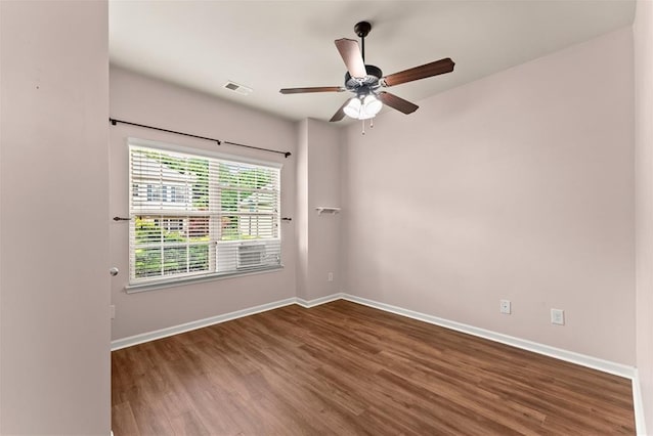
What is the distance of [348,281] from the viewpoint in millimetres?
4311

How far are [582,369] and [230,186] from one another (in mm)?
3878

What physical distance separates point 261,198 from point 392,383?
271 cm

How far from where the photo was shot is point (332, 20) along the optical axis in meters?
2.06

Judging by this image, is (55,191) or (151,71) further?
(151,71)

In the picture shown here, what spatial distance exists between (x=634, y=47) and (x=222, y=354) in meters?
4.13

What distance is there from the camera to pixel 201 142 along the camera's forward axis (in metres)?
3.25

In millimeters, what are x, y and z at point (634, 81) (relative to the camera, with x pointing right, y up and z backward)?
(2304, 1025, -2091)

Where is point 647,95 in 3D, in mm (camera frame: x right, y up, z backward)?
(1666, 636, -1450)

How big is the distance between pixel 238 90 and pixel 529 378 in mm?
3825

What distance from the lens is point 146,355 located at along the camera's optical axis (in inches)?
99.8

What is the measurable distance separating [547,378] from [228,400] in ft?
7.79

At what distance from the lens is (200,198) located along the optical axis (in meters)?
3.26

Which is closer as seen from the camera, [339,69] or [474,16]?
[474,16]

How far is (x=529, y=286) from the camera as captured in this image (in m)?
2.63

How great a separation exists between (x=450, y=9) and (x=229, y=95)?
2.41 m

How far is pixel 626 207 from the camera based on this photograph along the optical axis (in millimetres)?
2154

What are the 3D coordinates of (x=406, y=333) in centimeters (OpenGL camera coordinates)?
(87, -124, -303)

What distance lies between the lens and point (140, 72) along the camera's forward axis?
276 centimetres

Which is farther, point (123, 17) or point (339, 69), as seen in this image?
point (339, 69)

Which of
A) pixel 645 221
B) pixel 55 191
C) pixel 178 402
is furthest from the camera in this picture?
pixel 178 402

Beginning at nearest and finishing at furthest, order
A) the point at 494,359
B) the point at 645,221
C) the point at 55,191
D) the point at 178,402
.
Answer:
the point at 55,191
the point at 645,221
the point at 178,402
the point at 494,359

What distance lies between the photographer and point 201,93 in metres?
3.23
